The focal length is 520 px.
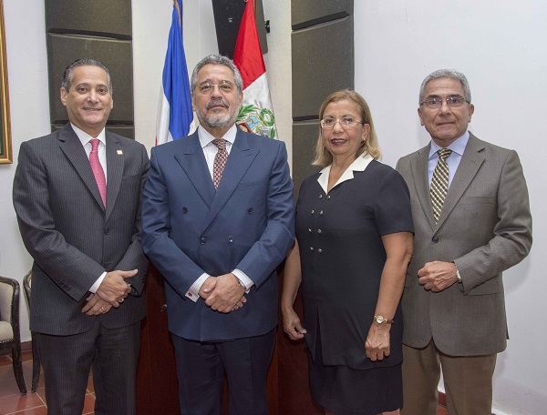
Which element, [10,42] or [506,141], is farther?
[10,42]

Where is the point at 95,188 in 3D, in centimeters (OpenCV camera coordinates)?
(-59, -6, 174)

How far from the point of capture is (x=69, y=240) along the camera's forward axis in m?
1.73

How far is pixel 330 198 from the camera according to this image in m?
1.68

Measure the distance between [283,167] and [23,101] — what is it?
2321 mm

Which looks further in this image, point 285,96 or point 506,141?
point 285,96

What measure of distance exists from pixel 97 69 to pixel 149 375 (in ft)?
3.90

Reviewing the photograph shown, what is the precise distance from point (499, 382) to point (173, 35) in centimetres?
278

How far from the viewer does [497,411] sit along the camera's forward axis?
2551 mm

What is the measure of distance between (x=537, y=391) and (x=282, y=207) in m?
1.60

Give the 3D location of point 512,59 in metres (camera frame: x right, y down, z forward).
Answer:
(1.07, -0.67, 2.34)

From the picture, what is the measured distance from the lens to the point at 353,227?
160 centimetres

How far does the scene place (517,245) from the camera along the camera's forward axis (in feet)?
5.18

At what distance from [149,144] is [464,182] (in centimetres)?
269

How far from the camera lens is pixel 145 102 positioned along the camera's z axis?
3791 mm

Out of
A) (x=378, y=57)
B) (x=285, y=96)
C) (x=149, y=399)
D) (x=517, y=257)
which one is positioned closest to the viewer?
(x=517, y=257)

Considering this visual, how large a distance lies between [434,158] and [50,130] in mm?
2599

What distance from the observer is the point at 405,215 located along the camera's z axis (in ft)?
5.23

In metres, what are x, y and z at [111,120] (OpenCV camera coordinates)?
(-1.10, -0.59, 3.53)

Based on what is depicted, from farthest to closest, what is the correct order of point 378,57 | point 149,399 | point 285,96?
point 285,96 → point 378,57 → point 149,399

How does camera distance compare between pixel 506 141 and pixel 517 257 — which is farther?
pixel 506 141

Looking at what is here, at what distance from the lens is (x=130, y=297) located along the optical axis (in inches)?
71.6

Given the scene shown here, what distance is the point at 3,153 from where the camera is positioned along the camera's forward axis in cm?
329
